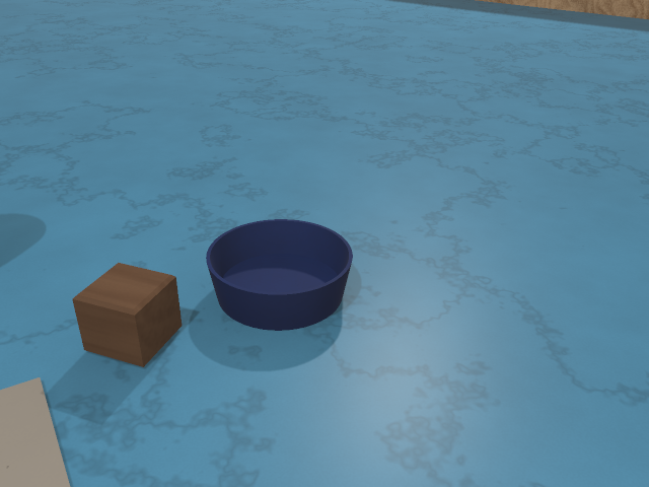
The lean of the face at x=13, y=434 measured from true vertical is 90 deg.
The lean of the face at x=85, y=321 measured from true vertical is 0 deg.
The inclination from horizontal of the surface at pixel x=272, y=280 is 0 deg.
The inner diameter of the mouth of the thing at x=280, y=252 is 0.06 m.
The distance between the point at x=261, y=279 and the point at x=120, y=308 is 0.08 m.
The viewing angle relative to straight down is 60 deg.
